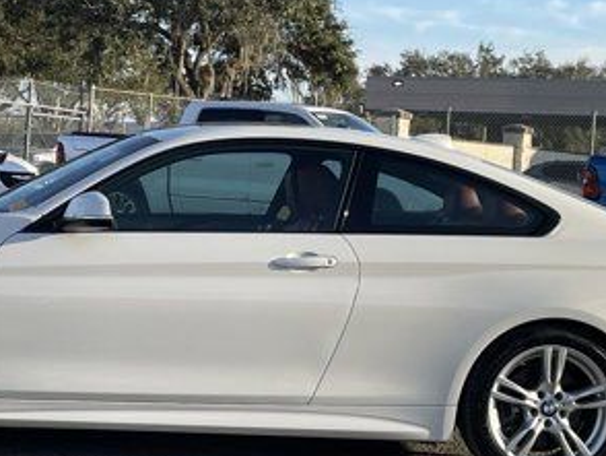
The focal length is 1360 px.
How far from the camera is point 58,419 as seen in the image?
5625 millimetres

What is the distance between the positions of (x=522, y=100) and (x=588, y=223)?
51.1 metres

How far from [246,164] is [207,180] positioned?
0.66 ft

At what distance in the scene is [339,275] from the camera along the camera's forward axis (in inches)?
227

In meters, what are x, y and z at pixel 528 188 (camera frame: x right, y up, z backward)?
(0.99, 0.17, -6.12)

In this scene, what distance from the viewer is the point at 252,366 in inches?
224

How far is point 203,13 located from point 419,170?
35499 mm

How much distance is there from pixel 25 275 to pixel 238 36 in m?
37.0

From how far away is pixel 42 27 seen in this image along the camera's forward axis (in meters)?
44.1

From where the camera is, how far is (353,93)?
53.3 metres

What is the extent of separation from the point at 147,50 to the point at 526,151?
61.1 ft

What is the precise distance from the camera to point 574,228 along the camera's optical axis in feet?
19.8

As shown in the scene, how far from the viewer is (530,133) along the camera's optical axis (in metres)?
29.9

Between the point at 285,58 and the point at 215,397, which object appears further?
the point at 285,58

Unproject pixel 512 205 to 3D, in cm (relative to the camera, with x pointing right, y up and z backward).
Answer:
(91, 10, -605)

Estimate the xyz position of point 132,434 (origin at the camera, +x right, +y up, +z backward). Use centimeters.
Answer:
(-82, -99, -651)

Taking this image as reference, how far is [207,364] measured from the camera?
5677 millimetres

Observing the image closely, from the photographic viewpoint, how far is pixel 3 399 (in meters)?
5.60

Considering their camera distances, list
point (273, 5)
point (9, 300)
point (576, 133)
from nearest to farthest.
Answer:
point (9, 300)
point (273, 5)
point (576, 133)

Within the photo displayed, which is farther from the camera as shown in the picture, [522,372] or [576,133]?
[576,133]

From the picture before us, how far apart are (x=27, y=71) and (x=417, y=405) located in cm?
4044

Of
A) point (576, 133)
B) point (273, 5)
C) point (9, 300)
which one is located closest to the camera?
point (9, 300)

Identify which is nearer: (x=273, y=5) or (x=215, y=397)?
(x=215, y=397)
